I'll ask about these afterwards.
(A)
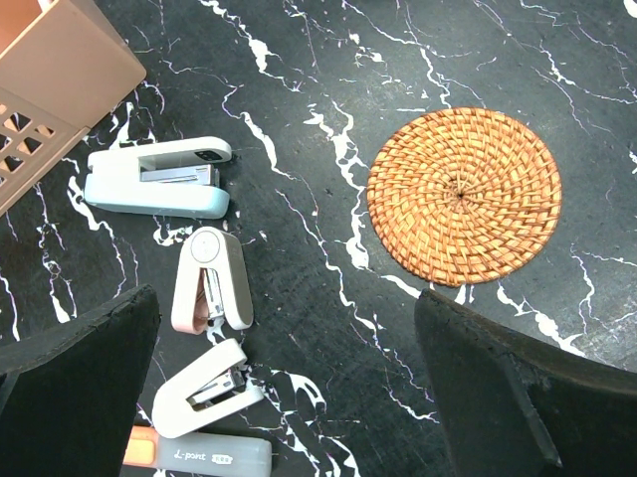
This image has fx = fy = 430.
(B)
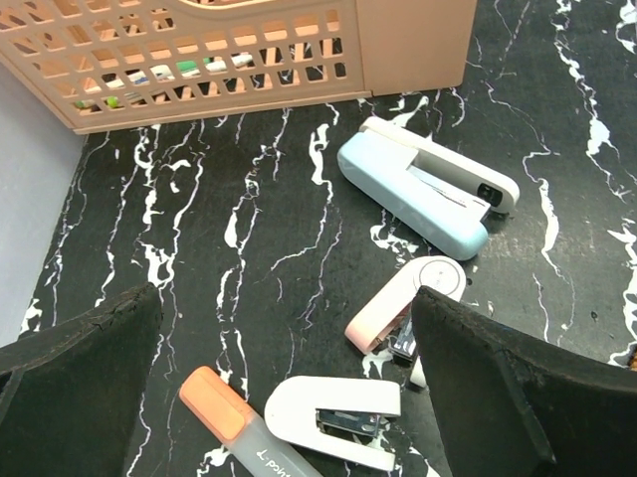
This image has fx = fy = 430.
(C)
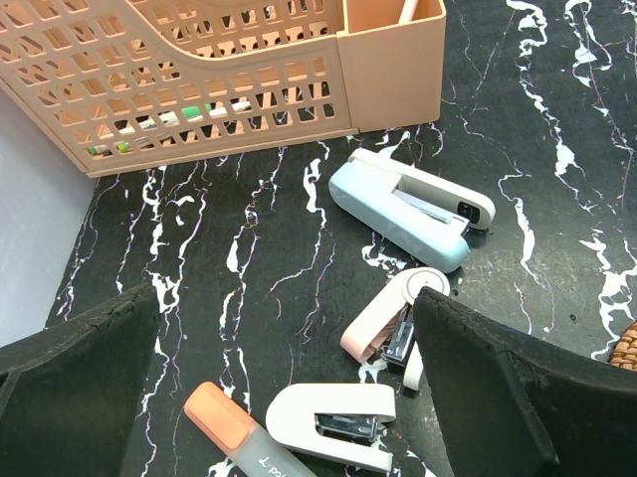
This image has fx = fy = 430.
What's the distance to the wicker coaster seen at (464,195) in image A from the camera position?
around 9.8 inches

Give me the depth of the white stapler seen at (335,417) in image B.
around 8.3 inches

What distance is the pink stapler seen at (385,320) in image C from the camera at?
around 9.4 inches

